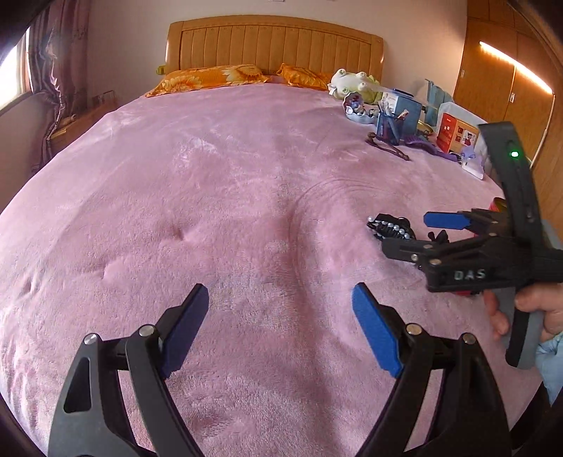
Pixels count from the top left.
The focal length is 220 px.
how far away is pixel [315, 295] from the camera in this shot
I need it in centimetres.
18.4 cm

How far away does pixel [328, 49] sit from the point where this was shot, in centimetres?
122.1 cm

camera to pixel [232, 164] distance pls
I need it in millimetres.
334 mm

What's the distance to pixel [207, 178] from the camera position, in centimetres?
30.3 cm

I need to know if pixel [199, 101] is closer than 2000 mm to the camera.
Yes

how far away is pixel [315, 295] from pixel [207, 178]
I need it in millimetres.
228 mm

